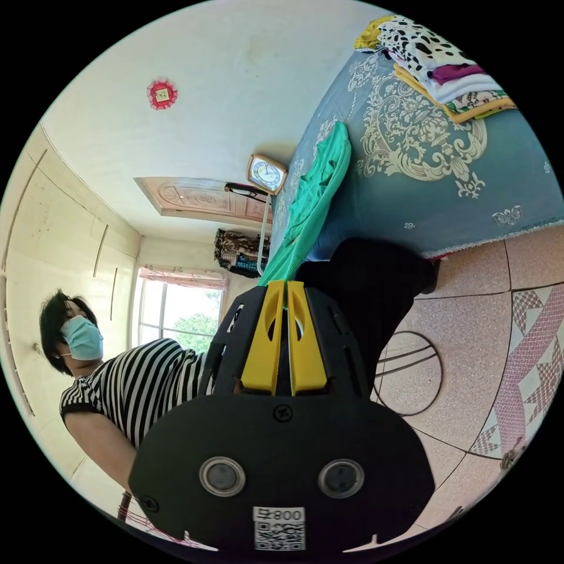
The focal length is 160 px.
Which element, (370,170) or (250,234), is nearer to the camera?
(370,170)

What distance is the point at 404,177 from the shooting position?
0.20m

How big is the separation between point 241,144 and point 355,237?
1.22 m

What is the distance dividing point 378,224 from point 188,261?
3479mm

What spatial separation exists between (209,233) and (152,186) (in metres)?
1.36

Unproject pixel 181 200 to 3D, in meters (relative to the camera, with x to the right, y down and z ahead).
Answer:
(-1.391, -1.165, 1.801)

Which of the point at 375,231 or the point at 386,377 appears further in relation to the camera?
the point at 386,377

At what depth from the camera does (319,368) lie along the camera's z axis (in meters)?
0.06

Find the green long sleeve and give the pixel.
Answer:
[311, 205]

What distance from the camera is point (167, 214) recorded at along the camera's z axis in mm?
2051

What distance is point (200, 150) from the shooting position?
38.24 inches

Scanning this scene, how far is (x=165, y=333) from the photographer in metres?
3.00

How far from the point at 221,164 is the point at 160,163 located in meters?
0.64

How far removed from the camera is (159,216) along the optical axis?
6.844ft

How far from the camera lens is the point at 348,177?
1.163 ft

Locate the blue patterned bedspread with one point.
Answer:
[423, 177]

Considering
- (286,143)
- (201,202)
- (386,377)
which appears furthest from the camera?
(201,202)

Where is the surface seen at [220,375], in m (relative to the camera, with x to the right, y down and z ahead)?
(-0.027, 0.037, 0.059)

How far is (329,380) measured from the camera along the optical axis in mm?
60
